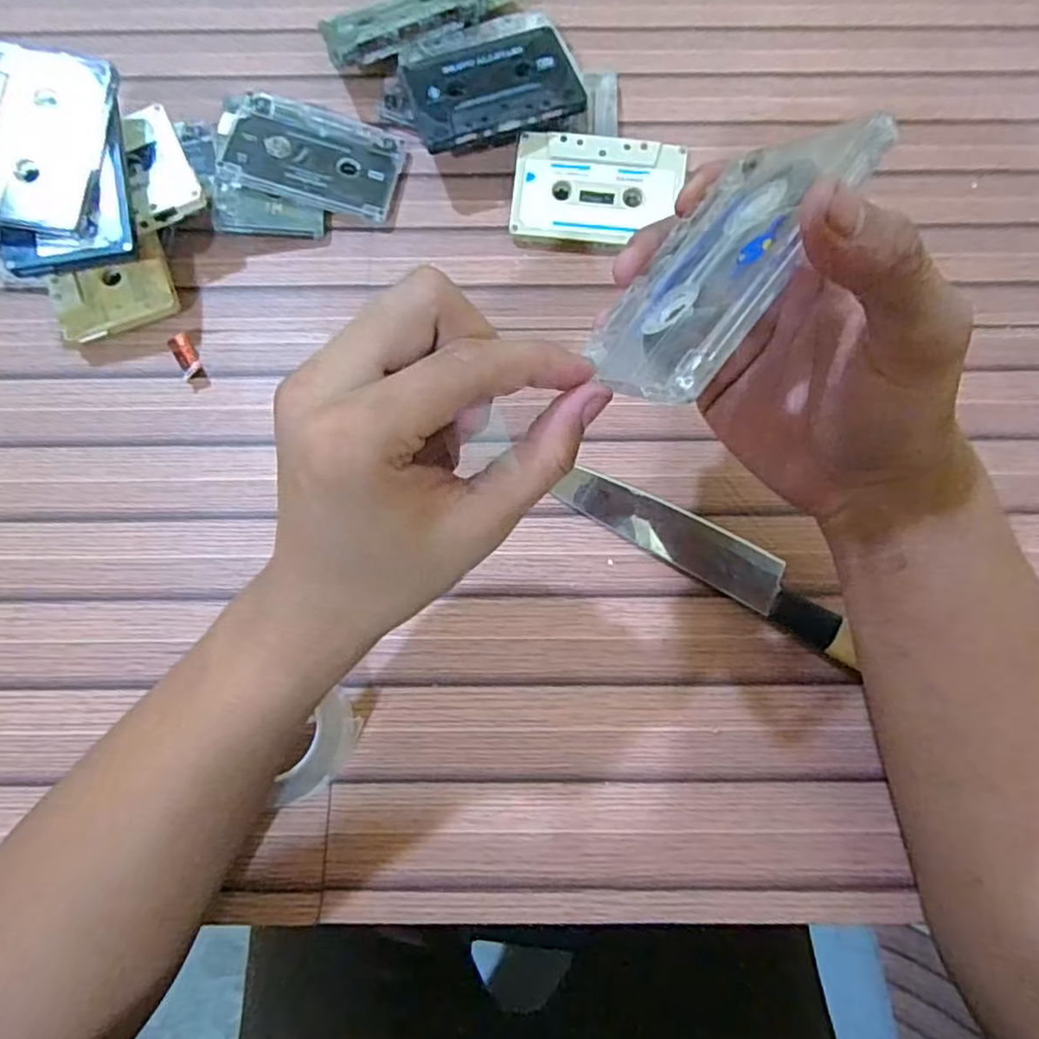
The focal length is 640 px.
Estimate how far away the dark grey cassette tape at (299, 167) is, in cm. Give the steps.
Endpoints: (217, 127), (398, 182)
True size ≈ 11.7 cm
Size in pixels = √((398 − 217)² + (182 − 127)²) = 189 px
Depth = focal length × true size / size in pixels = 640 × 11.7 / 189 = 39.6 cm
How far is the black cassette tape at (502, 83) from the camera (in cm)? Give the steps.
Endpoints: (409, 110), (573, 59)
True size ≈ 10.3 cm
Size in pixels = √((573 − 409)² + (110 − 59)²) = 172 px
Depth = focal length × true size / size in pixels = 640 × 10.3 / 172 = 38.3 cm
